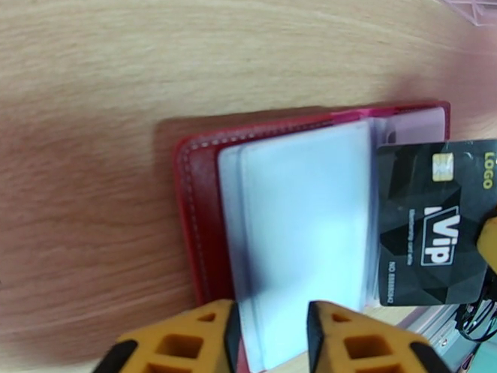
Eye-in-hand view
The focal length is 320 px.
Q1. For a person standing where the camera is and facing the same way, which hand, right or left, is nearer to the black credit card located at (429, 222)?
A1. right

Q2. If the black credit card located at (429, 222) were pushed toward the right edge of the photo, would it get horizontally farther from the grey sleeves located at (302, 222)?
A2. yes

